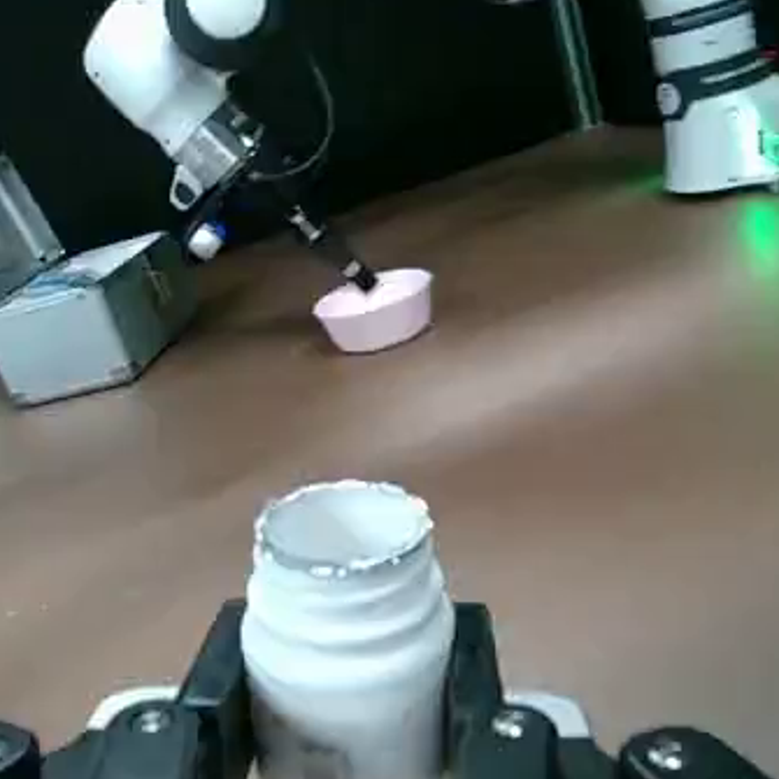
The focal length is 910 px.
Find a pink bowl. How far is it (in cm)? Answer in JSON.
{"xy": [373, 319], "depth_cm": 86.9}
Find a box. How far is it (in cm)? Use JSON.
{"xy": [84, 329], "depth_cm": 100.1}
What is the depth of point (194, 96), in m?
0.81
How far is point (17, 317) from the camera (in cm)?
100.6
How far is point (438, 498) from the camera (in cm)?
58.5
